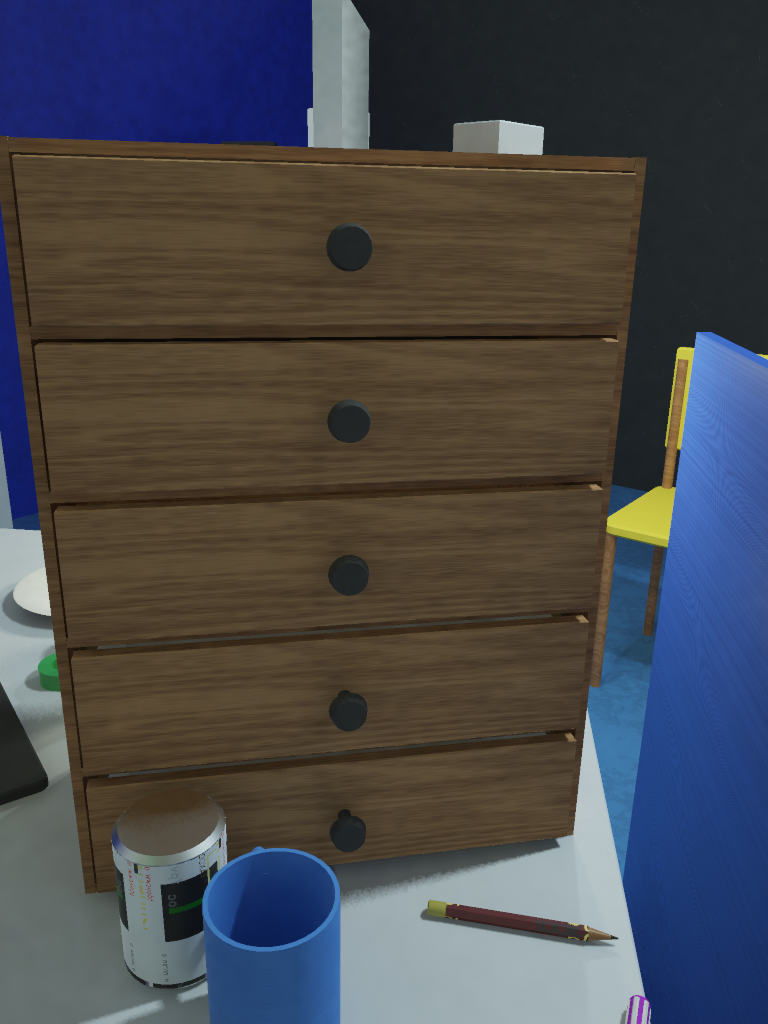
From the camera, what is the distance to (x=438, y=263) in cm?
53.1

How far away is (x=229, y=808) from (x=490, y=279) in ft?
1.391

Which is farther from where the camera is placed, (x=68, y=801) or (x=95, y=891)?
(x=68, y=801)

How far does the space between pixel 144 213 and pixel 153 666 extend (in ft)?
0.971

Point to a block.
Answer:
[498, 137]

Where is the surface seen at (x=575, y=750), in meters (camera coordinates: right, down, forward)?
(0.153, 0.191, 0.675)

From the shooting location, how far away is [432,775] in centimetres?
65.7

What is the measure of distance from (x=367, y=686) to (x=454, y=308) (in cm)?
27.6

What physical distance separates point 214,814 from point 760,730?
22.08 inches

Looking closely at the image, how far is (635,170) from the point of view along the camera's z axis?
0.546 metres

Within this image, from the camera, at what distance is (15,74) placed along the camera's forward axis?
3.034 metres

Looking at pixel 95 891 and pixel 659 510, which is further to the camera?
pixel 659 510

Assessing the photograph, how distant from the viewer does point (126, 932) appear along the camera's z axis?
0.561 m

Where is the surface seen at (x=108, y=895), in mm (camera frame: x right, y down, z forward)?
(-211, 293, 645)

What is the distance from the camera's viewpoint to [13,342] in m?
3.238

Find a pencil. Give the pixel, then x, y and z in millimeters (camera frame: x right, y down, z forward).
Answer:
[516,921], at (97, 299, 616)

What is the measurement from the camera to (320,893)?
0.540m

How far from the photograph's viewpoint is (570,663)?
0.647 metres

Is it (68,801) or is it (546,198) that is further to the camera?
(68,801)
